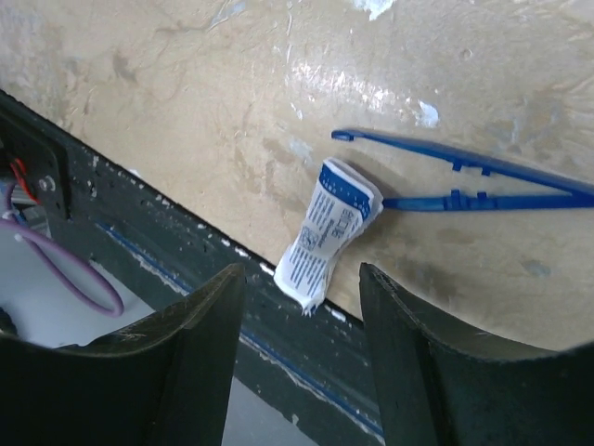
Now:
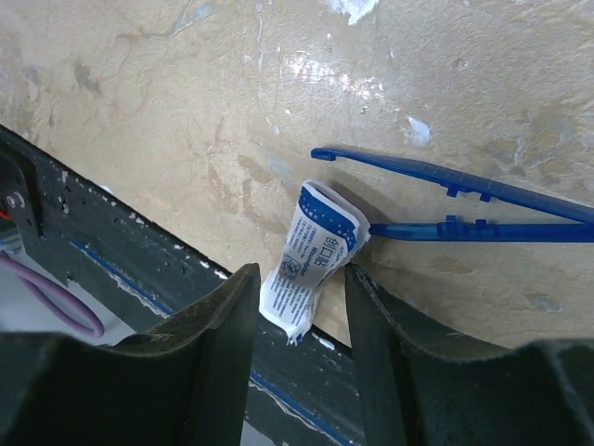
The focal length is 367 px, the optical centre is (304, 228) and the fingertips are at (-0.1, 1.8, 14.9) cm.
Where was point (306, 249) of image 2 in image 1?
[324, 222]
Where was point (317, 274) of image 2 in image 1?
[334, 245]
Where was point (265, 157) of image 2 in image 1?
[289, 140]
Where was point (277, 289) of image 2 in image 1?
[295, 261]
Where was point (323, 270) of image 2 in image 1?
[339, 241]
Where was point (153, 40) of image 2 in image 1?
[190, 33]
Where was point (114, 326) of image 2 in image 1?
[134, 305]
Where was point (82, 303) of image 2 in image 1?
[106, 280]
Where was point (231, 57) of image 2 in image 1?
[262, 48]
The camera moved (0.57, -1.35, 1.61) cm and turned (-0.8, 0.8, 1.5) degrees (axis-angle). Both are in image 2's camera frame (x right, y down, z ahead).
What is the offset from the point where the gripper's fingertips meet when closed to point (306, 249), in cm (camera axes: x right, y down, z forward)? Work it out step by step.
In image 1: (324, 222)
Lens distortion: small
Corrected for the turn = (324, 222) rotated by (0.8, -0.8, -1.5) degrees = (319, 216)
Parallax in y = 216 - 249 = -33 px
Pixels from centre = 216 - 228 = -12 px
Depth = (focal length * move down - pixels from centre * move ahead) / parallax = (367 * (-1.35) - (-12) * 1.61) / (-33) = (-495.45 - (-19.32)) / (-33) = -476.13 / (-33) = 14.4 cm
Right of the camera = (x - centre x) * depth / focal length = (306 - 304) * 14.4 / 367 = 0.1 cm
Down from the camera = (y - centre y) * depth / focal length = (249 - 228) * 14.4 / 367 = 0.8 cm
From the fingertips = (right, down, depth) - fingertips = (0.1, 0.8, 14.4) - (-0.1, 1.8, 14.9) = (0.2, -1.0, -0.5) cm
Would the fingertips close on that exact spot? maybe
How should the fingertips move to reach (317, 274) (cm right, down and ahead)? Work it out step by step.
In image 1: (334, 245)
Lens distortion: small
Corrected for the turn = (334, 245) rotated by (0.8, -0.8, -1.5) degrees = (329, 239)
Parallax in y = 239 - 274 = -35 px
Pixels from centre = 239 - 228 = 11 px
Depth = (focal length * move down - pixels from centre * move ahead) / parallax = (367 * (-1.35) - 11 * 1.61) / (-35) = (-495.45 - 17.71) / (-35) = -513.16 / (-35) = 14.7 cm
Right of the camera = (x - centre x) * depth / focal length = (317 - 304) * 14.7 / 367 = 0.5 cm
Down from the camera = (y - centre y) * depth / focal length = (274 - 228) * 14.7 / 367 = 1.8 cm
From the fingertips = (right, down, depth) - fingertips = (0.5, 1.8, 14.7) - (-0.1, 1.8, 14.9) = (0.6, 0.0, -0.2) cm
Would the fingertips close on that exact spot? yes
